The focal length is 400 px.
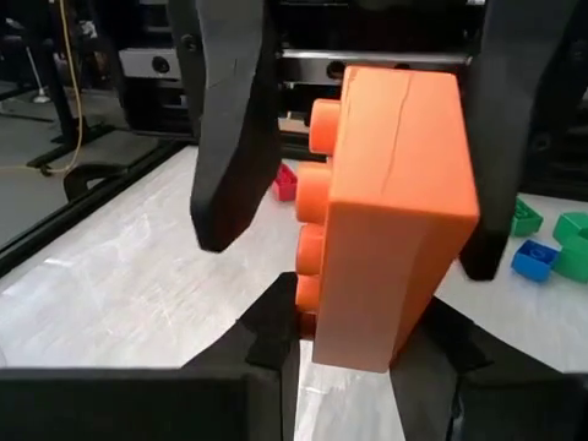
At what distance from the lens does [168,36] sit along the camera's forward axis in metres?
0.138

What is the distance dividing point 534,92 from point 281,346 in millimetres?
71

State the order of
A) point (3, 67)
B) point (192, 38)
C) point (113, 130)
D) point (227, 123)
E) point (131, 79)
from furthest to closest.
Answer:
point (3, 67)
point (113, 130)
point (131, 79)
point (192, 38)
point (227, 123)

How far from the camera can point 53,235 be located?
436mm

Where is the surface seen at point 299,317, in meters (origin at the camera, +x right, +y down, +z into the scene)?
(0.001, 0.021, 0.084)

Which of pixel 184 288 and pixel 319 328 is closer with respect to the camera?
pixel 319 328

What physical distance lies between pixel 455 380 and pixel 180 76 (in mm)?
112

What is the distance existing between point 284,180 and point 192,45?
1.301 feet

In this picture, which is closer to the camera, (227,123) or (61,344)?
(227,123)

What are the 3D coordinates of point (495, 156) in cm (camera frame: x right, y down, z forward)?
(3.9, -1.2, 7.6)

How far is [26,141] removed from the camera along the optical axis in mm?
2923

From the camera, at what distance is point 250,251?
0.417 metres

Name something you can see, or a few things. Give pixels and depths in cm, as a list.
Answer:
- orange brick (387,213): 5.1 cm

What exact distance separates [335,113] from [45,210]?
97.64 inches

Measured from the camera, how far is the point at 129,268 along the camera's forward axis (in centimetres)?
39.6

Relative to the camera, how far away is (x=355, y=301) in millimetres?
69

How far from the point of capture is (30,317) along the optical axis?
34.2 centimetres

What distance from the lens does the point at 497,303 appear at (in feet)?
1.159
